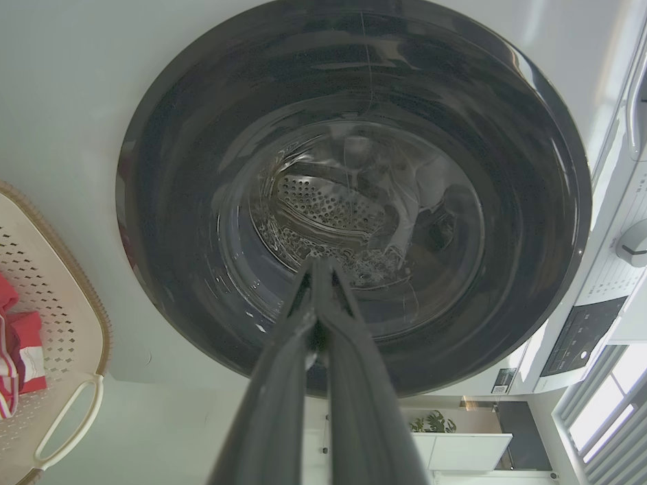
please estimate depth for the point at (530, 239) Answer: 309 millimeters
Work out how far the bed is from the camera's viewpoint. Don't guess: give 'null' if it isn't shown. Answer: null
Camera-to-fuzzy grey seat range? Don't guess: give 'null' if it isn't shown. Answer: null
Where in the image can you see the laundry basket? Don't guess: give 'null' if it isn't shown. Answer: (60, 296)
